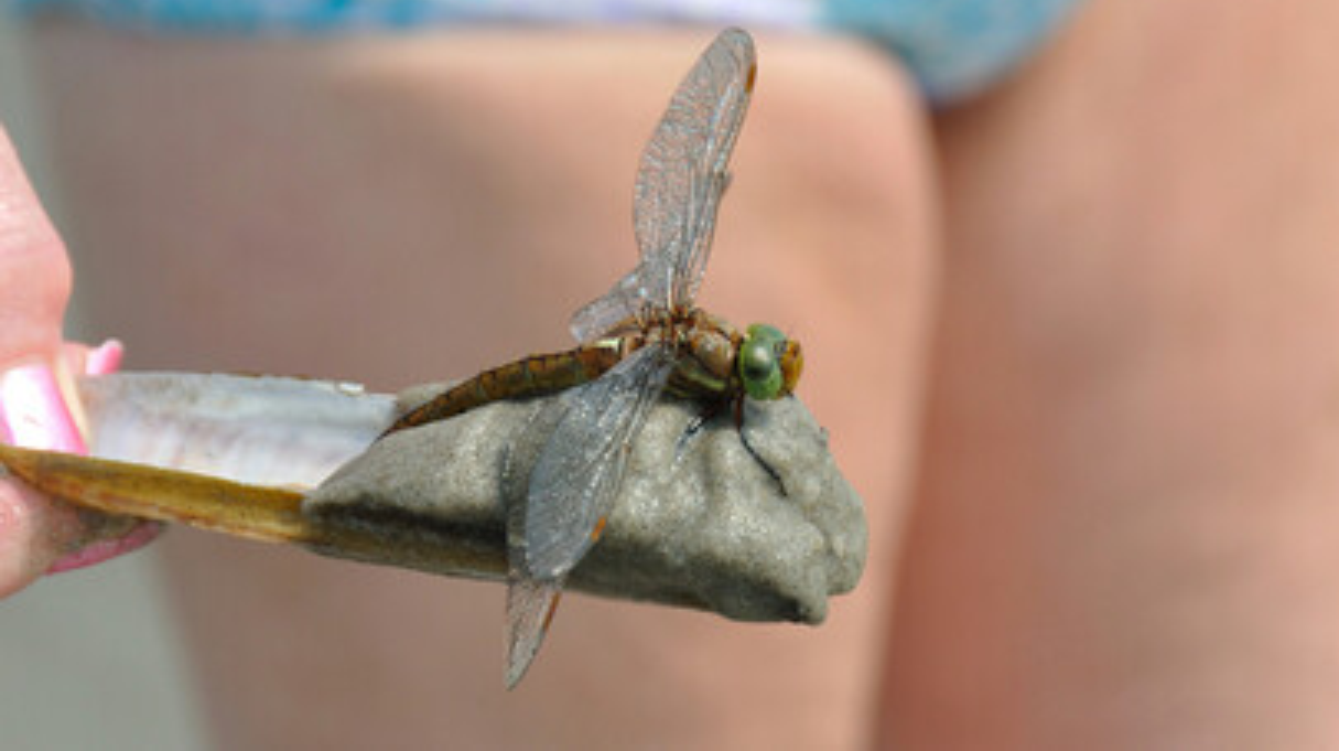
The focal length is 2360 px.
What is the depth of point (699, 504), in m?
0.212
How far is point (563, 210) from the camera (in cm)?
31.0
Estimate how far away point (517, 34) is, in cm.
30.8
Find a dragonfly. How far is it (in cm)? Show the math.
Pixel: (633, 349)
Opposite edges: (507, 679), (752, 44)
Apparent span = √((752 - 507)² + (679 - 44)²) = 681 px
Physical span ≈ 6.6 cm
Distance = focal length × physical span / apparent span = 2360 × 6.6 / 681 = 22.9 cm
